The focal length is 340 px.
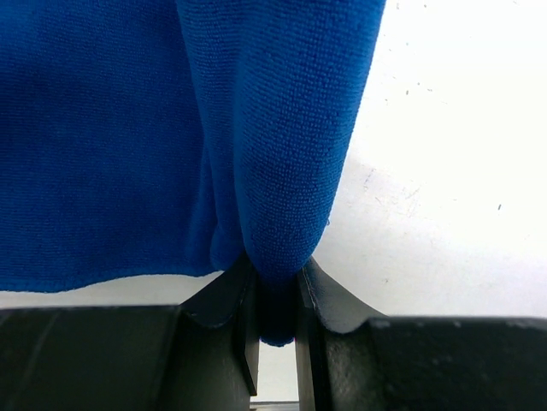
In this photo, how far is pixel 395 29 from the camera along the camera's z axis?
171 millimetres

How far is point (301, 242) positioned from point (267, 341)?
4.3 cm

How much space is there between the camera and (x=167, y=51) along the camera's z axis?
12.8 cm

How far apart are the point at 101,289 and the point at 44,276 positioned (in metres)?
0.030

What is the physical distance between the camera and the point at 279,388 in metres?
0.221

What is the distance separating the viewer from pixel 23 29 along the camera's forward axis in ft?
0.389

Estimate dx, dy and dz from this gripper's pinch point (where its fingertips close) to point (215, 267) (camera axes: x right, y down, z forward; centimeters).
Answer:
(-2.8, 0.8, 0.4)

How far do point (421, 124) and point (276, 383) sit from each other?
7.27 inches

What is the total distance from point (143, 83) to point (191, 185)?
45 millimetres

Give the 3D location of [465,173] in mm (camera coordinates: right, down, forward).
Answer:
(118, -24, 212)

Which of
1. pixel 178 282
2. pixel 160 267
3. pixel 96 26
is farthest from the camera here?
pixel 178 282

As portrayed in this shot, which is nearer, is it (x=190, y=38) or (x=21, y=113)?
(x=190, y=38)

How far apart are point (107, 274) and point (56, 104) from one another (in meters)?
0.073

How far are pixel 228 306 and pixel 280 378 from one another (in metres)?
0.166

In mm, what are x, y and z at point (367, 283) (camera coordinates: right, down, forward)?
(56, 47, 216)

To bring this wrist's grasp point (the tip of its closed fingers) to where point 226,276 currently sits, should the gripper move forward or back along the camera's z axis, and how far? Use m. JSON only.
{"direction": "back", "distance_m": 0.048}

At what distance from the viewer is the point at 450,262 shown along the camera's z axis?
0.762 feet

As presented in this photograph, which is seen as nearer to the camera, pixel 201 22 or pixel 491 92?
pixel 201 22

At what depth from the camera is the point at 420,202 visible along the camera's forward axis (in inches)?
8.22

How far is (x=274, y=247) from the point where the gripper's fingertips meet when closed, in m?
0.050

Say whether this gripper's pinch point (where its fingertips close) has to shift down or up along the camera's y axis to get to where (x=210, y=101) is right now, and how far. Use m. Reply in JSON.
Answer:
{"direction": "up", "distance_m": 0.053}

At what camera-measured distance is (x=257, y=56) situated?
81mm

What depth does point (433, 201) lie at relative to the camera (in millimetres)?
211

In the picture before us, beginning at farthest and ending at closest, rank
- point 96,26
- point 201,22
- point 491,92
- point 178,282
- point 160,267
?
point 491,92 > point 178,282 > point 160,267 > point 96,26 > point 201,22

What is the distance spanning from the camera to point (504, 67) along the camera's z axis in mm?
197

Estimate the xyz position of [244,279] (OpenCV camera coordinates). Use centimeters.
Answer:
(-1.1, 2.0, 9.9)

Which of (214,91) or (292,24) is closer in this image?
(292,24)
